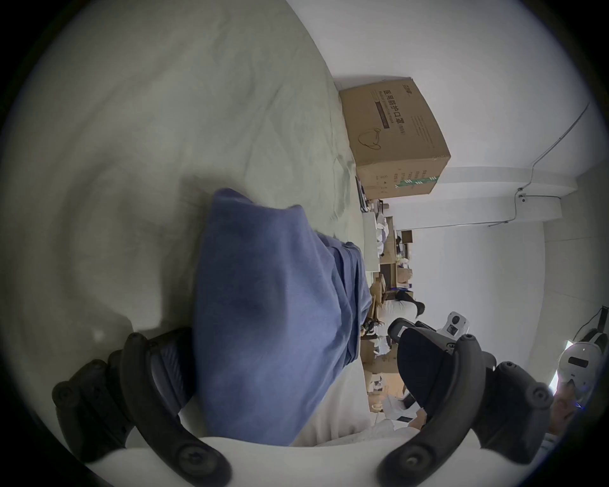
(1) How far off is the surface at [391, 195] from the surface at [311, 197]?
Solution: Looks like 43.5 inches.
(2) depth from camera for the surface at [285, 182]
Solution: 6.7 inches.
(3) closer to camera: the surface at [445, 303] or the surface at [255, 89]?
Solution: The surface at [255, 89] is nearer.
